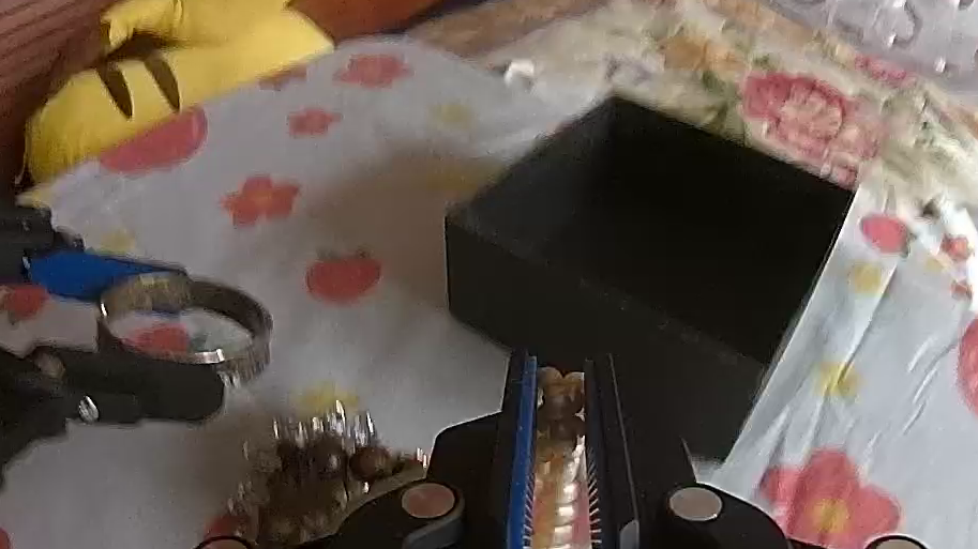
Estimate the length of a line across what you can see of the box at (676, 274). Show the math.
Physical size ≈ 14.3 cm
Edge pixels: (495, 181), (788, 331)
Size in pixels = √((788 − 495)² + (331 − 181)²) = 329 px
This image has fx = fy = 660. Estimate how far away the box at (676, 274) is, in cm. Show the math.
Distance from the camera = focal length × physical size / size in pixels = 660 × 14.3 / 329 = 28.7 cm
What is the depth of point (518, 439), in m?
0.10
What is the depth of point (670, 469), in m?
0.09
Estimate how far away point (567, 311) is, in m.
0.22
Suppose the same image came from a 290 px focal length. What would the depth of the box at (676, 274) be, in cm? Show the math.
Distance from the camera = focal length × physical size / size in pixels = 290 × 14.3 / 329 = 12.6 cm
